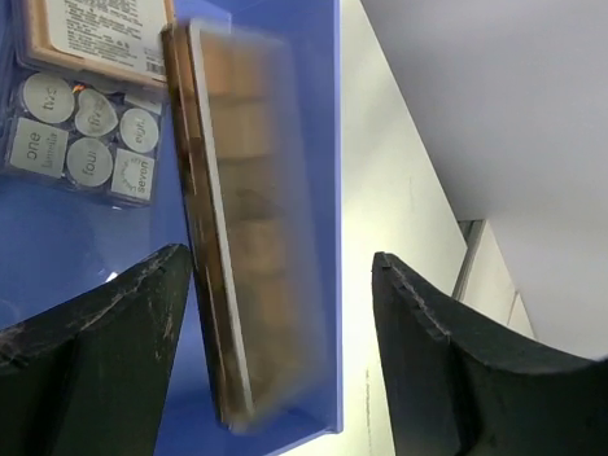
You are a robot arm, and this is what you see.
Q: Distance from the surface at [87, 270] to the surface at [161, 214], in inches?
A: 2 in.
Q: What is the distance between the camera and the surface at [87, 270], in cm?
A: 22 cm.
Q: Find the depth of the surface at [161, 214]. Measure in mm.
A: 247 mm.
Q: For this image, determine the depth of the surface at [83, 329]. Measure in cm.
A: 8 cm.
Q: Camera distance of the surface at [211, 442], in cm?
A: 21 cm.
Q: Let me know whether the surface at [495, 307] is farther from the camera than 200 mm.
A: Yes.
